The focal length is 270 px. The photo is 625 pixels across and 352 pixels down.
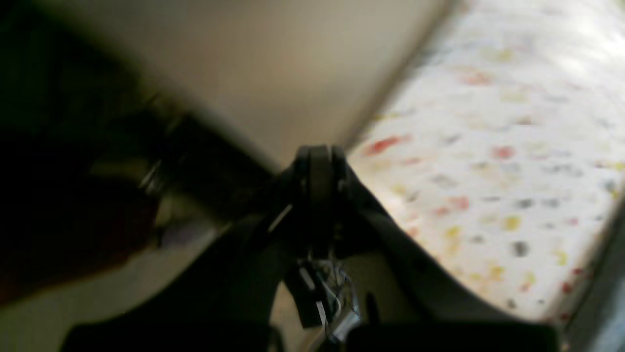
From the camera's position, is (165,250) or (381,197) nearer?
(381,197)

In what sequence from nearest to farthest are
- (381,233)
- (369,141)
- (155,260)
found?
(381,233) < (369,141) < (155,260)

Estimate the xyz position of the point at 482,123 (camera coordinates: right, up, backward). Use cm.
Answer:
(13.9, 4.7, -22.3)

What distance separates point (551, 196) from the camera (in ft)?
0.75

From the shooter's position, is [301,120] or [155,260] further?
[155,260]

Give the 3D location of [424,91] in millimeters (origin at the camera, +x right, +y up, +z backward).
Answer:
(85, 70, -212)

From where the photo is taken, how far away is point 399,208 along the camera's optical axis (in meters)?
0.21

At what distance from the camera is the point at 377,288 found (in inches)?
2.96

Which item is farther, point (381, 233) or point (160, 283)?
point (160, 283)

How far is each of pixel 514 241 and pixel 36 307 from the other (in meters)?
1.42

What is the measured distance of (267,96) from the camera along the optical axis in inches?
8.32

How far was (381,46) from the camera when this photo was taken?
0.22 metres

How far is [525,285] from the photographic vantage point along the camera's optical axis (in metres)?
0.22

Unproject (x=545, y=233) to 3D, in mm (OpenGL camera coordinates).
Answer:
(196, -48, -227)

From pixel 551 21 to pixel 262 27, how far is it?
25.5cm

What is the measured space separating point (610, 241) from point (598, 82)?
14.4 centimetres

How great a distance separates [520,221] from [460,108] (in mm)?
110

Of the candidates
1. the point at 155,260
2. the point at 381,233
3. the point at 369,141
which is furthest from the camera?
the point at 155,260

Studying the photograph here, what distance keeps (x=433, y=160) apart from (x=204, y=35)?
8.29 inches

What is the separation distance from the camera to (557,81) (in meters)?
0.23

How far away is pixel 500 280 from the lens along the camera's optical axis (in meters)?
0.22

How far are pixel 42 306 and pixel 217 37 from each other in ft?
4.19

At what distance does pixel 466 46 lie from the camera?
21.9 centimetres
